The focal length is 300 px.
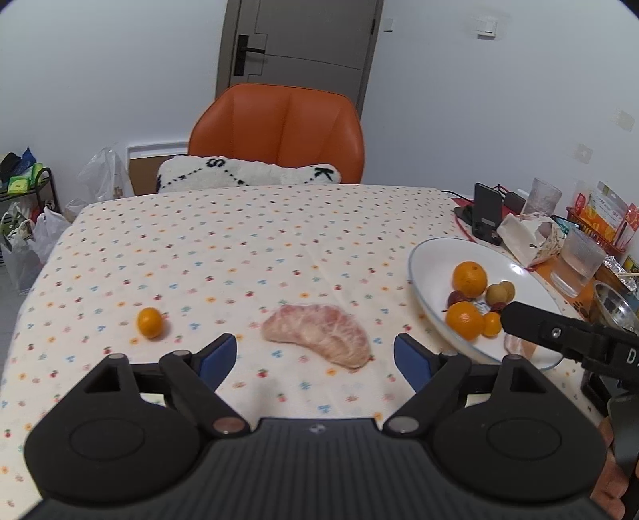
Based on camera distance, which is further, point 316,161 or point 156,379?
point 316,161

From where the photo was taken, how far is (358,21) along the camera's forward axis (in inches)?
51.16

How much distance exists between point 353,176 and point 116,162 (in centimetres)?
120.9

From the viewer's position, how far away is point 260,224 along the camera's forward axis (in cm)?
38.6

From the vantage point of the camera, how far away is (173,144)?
1.40 m

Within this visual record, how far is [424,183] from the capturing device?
1311 mm

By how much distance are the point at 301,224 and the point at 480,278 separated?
240 millimetres

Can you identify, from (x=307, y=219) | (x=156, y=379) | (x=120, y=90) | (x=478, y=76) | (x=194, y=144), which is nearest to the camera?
(x=156, y=379)

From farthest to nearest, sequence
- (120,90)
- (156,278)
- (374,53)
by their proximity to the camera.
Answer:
(374,53), (120,90), (156,278)

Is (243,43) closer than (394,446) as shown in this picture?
No

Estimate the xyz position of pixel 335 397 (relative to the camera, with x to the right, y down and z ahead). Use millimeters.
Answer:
(14, 95, 204)

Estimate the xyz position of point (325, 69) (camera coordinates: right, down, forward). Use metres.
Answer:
(0.051, -1.150, 1.453)

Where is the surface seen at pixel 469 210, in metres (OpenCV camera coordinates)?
(0.309, -0.116, 0.539)

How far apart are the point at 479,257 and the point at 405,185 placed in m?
1.18

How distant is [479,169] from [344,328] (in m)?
1.08

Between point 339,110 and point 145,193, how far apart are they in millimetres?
1217

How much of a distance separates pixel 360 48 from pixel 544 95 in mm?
1181

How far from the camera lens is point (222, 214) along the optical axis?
1.292 ft

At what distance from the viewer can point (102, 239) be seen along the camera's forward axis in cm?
30.6

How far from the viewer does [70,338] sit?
0.19 metres

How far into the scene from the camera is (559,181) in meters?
0.69

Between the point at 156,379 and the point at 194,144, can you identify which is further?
the point at 194,144

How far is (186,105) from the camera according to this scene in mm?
1317
